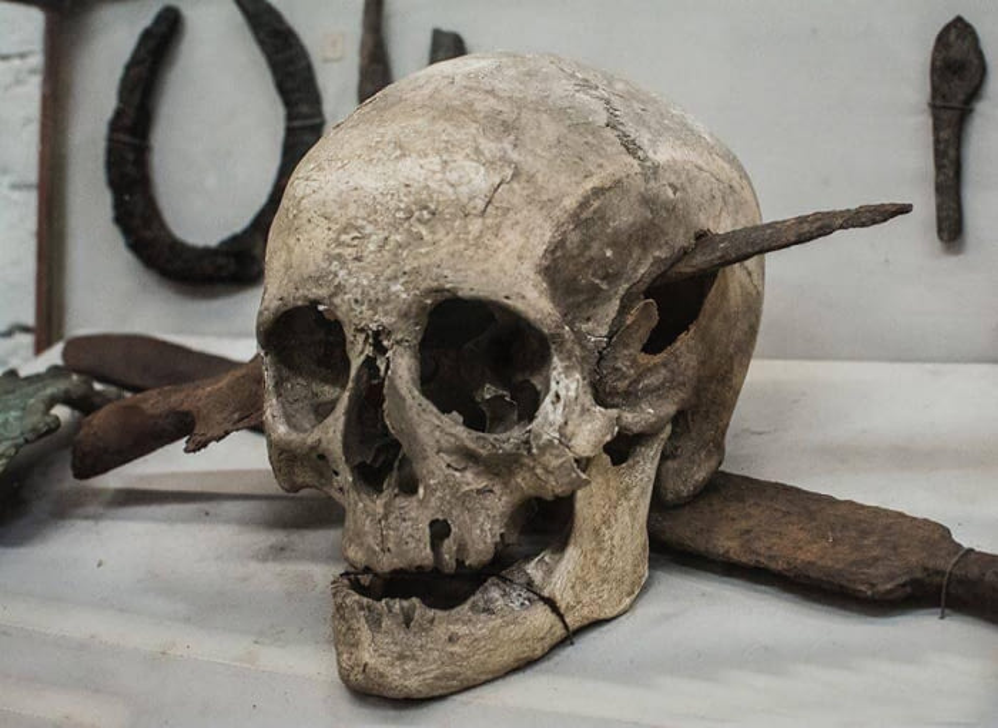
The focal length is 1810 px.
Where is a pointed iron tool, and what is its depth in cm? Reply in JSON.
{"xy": [951, 116], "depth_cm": 70.8}
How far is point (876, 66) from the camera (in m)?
0.728
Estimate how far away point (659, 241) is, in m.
0.575
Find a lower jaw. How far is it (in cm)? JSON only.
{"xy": [506, 599], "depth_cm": 54.6}
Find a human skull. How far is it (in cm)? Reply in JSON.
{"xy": [498, 356], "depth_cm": 58.4}
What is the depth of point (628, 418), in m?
0.570
